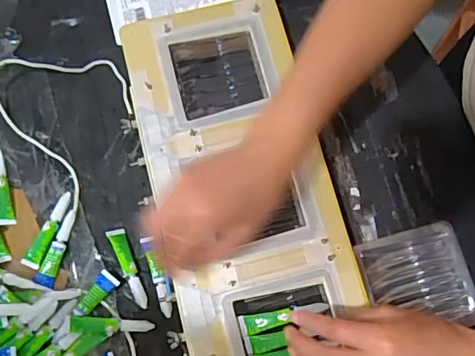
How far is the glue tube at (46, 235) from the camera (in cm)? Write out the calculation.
Edges: (68, 191), (28, 267)
True size ~ 8.6 cm
Size in pixels = sqrt((68 - 28)**2 + (267 - 191)**2) = 86 px
Focal length ~ 480 px
Distance from the camera = focal length * true size / size in pixels = 480 * 8.6 / 86 = 48.0 cm
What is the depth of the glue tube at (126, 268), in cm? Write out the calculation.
Edges: (114, 229), (146, 308)
True size ~ 8.5 cm
Size in pixels = sqrt((146 - 114)**2 + (308 - 229)**2) = 85 px
Distance from the camera = focal length * true size / size in pixels = 480 * 8.5 / 85 = 48.0 cm
